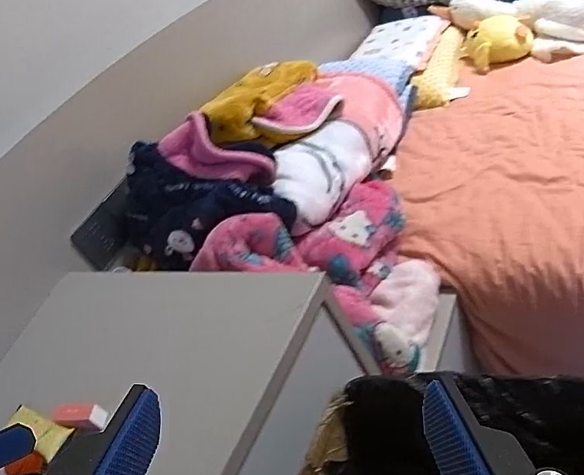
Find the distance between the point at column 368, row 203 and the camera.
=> 80.8 cm
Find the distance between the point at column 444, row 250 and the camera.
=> 77.7 cm
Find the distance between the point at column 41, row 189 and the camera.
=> 68.6 cm
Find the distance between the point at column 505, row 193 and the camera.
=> 81.2 cm
